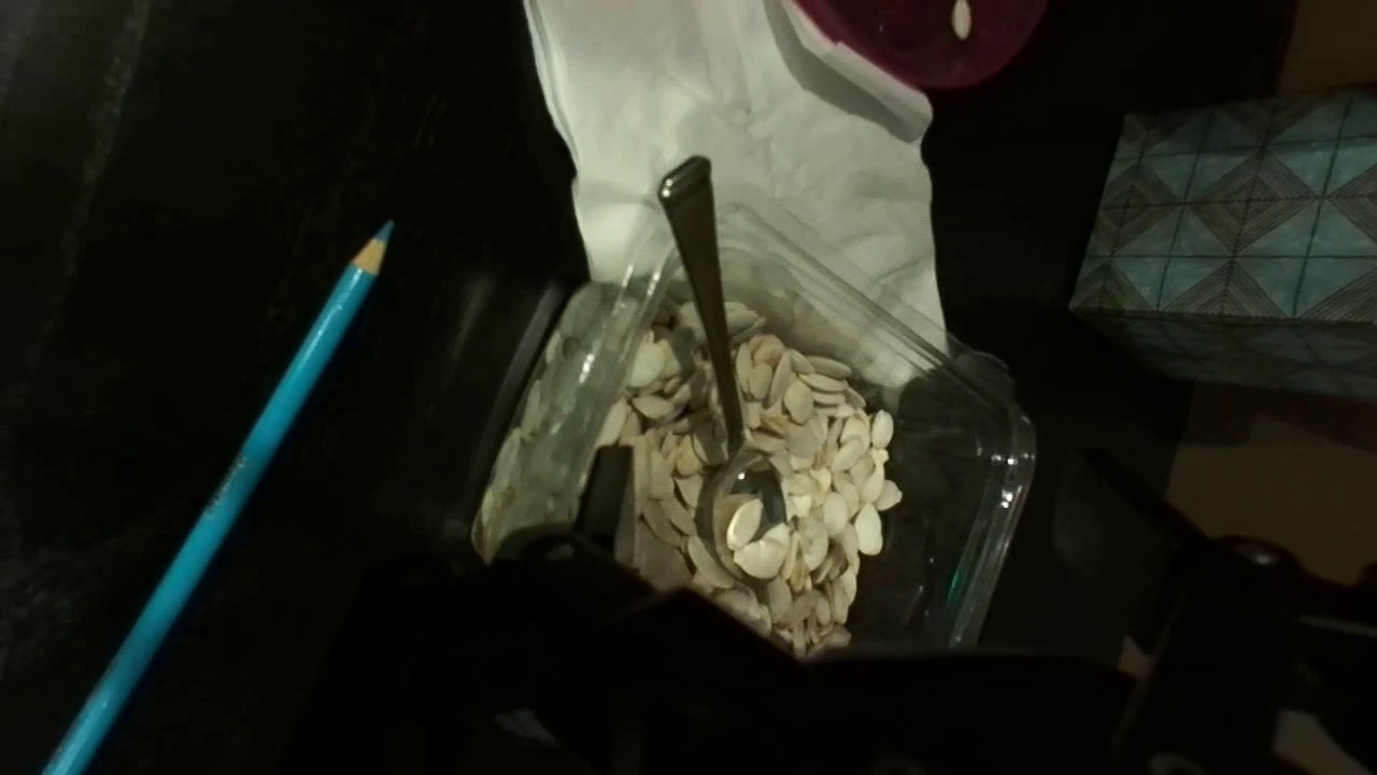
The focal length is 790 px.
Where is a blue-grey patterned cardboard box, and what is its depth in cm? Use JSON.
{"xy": [1238, 214], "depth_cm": 36.8}
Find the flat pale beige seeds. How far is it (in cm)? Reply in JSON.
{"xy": [822, 484], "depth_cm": 28.2}
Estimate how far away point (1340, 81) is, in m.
0.523
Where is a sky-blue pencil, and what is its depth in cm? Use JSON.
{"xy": [224, 497], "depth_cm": 18.7}
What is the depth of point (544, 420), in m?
0.220
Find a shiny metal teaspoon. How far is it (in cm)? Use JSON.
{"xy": [723, 366], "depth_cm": 20.7}
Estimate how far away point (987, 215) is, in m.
0.367
